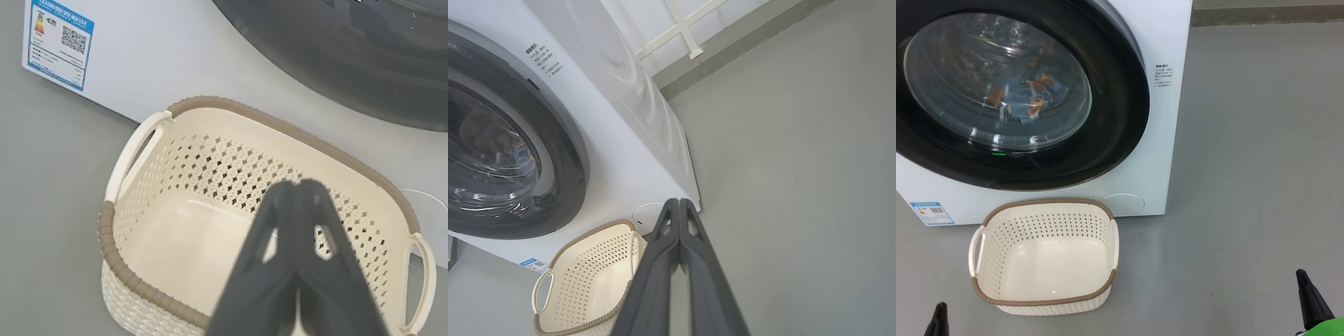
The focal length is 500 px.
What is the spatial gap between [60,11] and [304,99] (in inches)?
9.91

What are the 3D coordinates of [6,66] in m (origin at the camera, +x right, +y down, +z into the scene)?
(-0.242, -0.116, 0.581)

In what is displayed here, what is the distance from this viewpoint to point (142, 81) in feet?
1.703

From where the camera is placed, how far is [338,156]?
489mm

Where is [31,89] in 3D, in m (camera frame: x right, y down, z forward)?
(-0.211, -0.088, 0.573)

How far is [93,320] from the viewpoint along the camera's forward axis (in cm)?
45.4

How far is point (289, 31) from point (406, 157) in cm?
19.7

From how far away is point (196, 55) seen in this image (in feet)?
1.543

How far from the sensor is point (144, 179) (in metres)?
0.470

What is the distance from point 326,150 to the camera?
1.606ft

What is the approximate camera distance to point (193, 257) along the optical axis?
1.731 feet

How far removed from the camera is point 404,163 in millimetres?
487

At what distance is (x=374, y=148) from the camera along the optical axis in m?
0.486

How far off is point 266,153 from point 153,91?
0.448 feet

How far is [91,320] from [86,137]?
198 mm

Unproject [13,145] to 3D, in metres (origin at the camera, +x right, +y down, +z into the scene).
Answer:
(-0.208, -0.025, 0.527)

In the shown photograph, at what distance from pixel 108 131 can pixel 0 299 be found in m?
0.204

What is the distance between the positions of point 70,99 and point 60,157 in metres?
0.083
